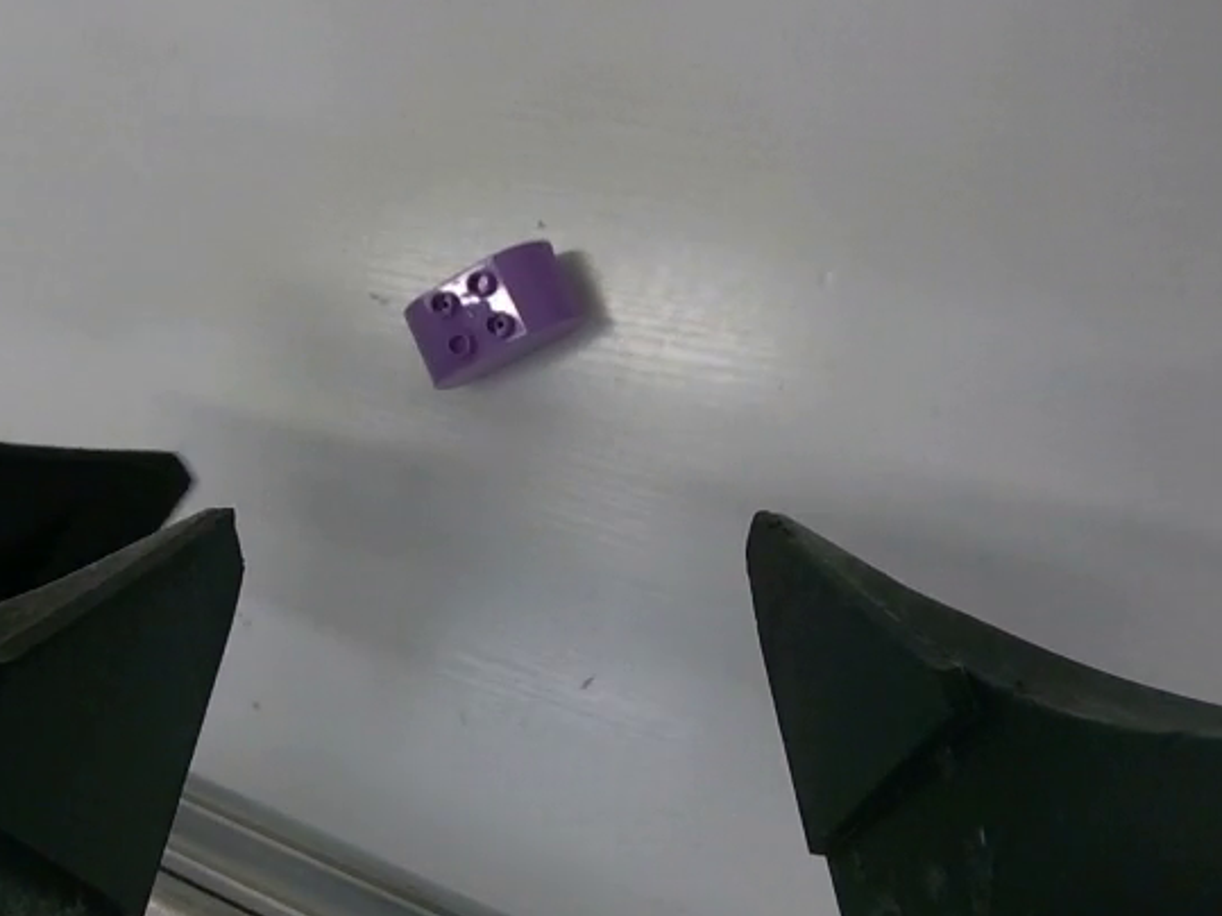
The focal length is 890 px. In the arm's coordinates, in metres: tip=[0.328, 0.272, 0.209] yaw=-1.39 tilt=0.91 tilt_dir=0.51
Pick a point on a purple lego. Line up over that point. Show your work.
Purple lego: at (513, 302)
Where the gripper would land: (714, 462)
Error right in the image ≈ -0.062 m
Error up in the image ≈ 0.056 m
Image right, in the arm's axes = (cos(yaw), sin(yaw)) = (cos(-1.39), sin(-1.39)) = (0.180, -0.984)
Image up, in the arm's axes = (-sin(yaw), cos(yaw)) = (0.984, 0.180)
Move = error right × image right + error up × image up = -0.062 × (0.180, -0.984) + 0.056 × (0.984, 0.180) = (0.044, 0.071) m
New position = tip + move = (0.328, 0.272) + (0.044, 0.071) = (0.372, 0.343) m
Distance to move = √(0.044² + 0.071²) = 0.084 m
Lined up before moving (within 0.02 m)? 0.084 ≥ 0.02, so no
